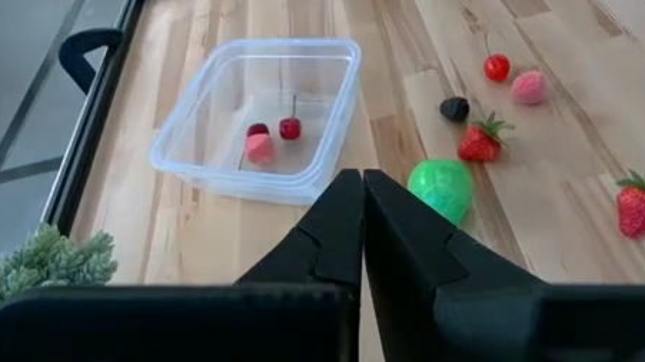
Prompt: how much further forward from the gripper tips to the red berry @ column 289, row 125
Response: 34 cm.

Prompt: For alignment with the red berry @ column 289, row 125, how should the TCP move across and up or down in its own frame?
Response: 5 cm to the left and 11 cm down.

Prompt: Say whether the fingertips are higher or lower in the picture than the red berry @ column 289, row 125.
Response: Lower.

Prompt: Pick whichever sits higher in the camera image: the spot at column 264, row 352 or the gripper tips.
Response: The gripper tips.

